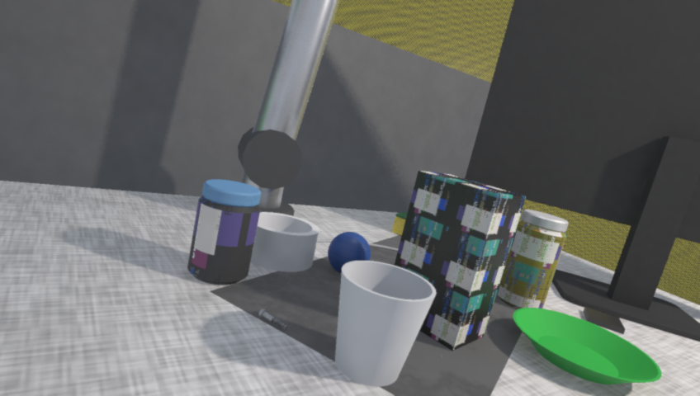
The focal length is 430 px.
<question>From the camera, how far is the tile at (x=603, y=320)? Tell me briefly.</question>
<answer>Roughly 59.5 cm.</answer>
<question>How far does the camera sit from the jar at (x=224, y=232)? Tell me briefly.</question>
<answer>About 43.4 cm.</answer>
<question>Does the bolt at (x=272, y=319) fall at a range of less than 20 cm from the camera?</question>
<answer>no</answer>
